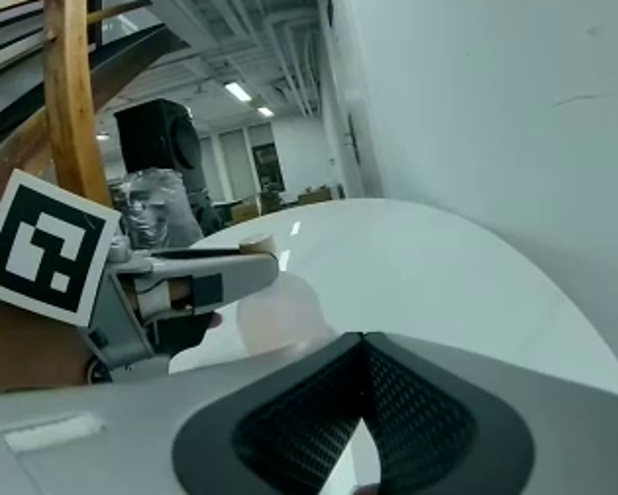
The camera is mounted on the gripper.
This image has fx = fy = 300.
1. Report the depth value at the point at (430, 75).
42.6 cm.
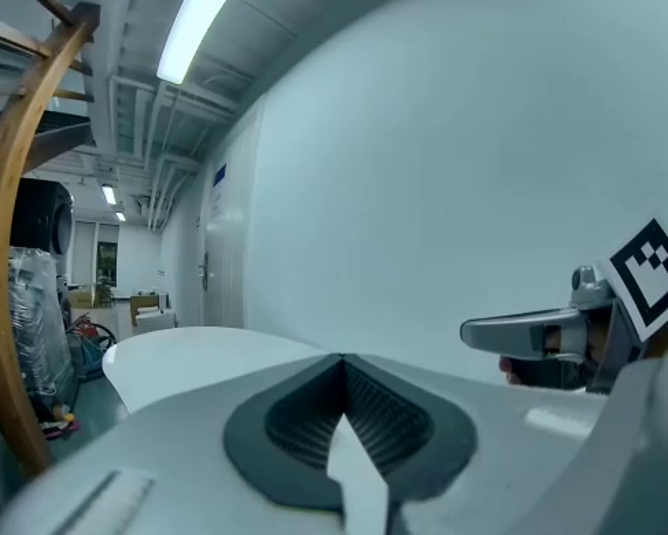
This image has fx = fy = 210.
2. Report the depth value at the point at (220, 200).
138.8 cm.
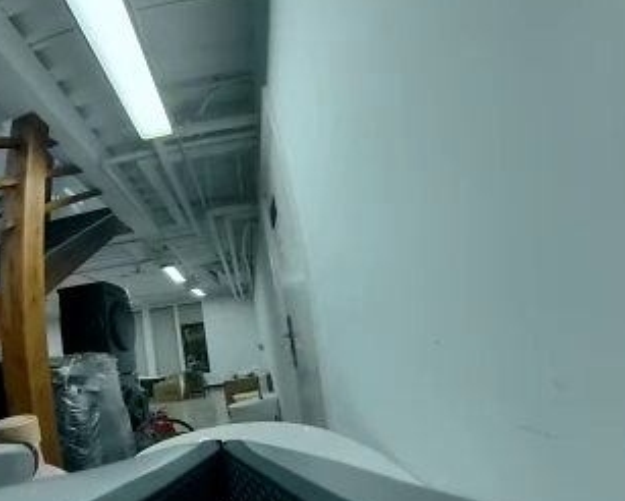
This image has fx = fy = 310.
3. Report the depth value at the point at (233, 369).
384.8 cm.
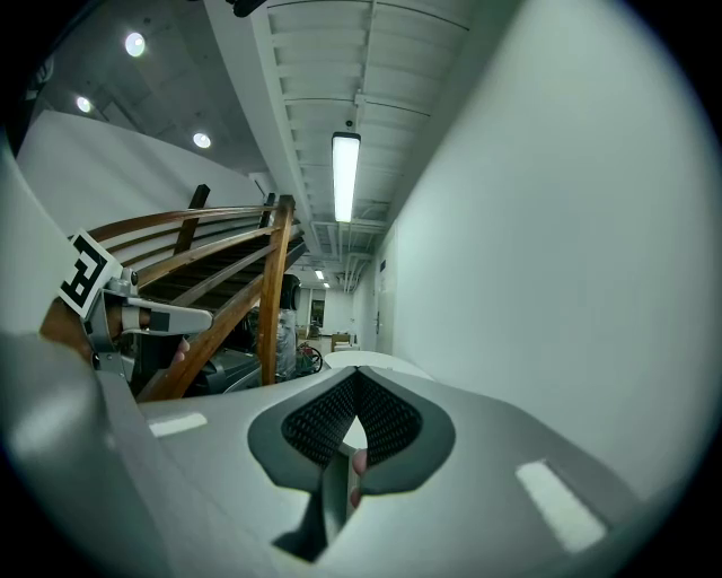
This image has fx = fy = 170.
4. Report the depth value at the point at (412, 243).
130.2 cm.
